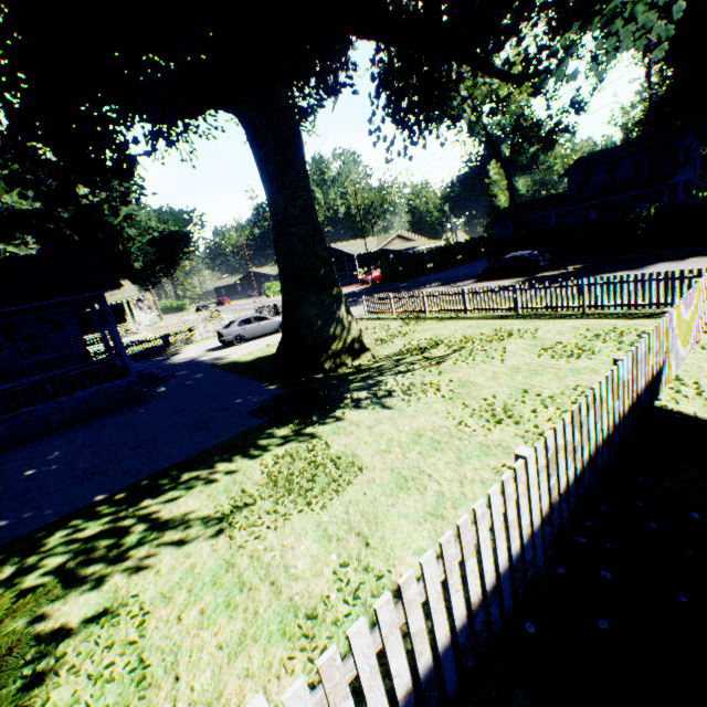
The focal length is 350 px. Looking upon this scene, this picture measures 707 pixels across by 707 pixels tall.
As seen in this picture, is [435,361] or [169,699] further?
[435,361]

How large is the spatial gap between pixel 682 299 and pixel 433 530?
23.2 ft

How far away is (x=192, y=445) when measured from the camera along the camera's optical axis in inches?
353

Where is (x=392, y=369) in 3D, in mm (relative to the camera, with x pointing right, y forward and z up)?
(1278, 11516, -522)

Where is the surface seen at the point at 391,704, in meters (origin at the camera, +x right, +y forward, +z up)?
(0.32, 2.99, -2.97)

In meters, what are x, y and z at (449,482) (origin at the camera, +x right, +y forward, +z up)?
(1.51, 5.58, -2.03)

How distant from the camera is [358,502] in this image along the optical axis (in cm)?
557

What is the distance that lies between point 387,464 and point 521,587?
3081 millimetres

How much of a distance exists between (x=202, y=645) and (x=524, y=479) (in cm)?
384

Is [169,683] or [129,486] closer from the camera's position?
[169,683]

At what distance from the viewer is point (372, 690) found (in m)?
2.28

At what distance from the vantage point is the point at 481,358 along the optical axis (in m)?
10.8

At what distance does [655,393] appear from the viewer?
6383 millimetres

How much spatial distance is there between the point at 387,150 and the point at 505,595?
1556 cm

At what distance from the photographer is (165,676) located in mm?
3598

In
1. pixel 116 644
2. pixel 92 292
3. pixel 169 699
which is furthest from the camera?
pixel 92 292

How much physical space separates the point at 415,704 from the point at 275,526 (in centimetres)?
321

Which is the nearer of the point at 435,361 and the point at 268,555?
the point at 268,555

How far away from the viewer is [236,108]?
11719 millimetres

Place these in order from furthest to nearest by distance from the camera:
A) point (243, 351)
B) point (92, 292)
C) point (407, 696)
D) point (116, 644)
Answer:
1. point (243, 351)
2. point (92, 292)
3. point (116, 644)
4. point (407, 696)

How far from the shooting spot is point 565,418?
3898 millimetres

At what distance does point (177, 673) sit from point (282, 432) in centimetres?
520

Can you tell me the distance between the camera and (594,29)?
10203 mm
